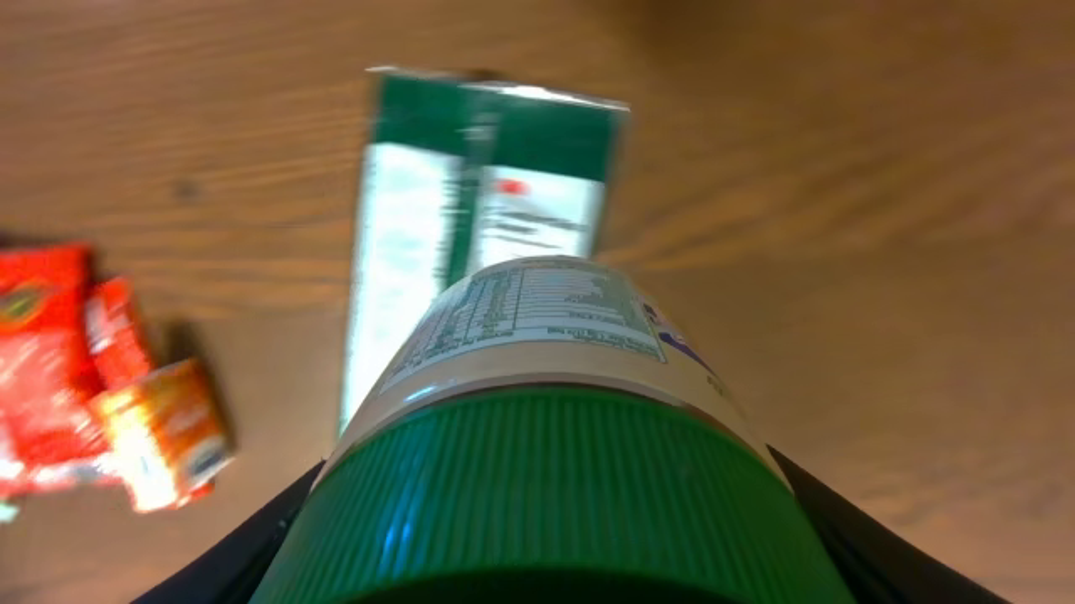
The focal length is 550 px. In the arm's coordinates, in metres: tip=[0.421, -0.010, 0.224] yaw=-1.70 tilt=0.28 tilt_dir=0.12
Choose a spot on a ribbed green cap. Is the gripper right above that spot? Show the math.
Ribbed green cap: at (540, 494)
Going straight down, the gripper lands at: (562, 296)
Gap right in the picture ~ 0.003 m
Gap up in the picture ~ 0.022 m, ignoring height (the point only appears below the landing spot because of the viewpoint)
Picture right, in the arm's axes = (cos(yaw), sin(yaw)) = (cos(-1.70), sin(-1.70)) = (-0.129, -0.992)
Picture up, in the arm's axes = (-sin(yaw), cos(yaw)) = (0.992, -0.129)
Move = gap right * picture right + gap up * picture up = 0.003 * (-0.129, -0.992) + 0.022 * (0.992, -0.129) = (0.021, -0.006) m
New position = tip + move = (0.421, -0.010) + (0.021, -0.006) = (0.442, -0.016) m
Length of the move = sqrt(0.021**2 + (-0.006)**2) = 0.022 m
Lined up (within 0.02 m)? 0.022 >= 0.02, so no
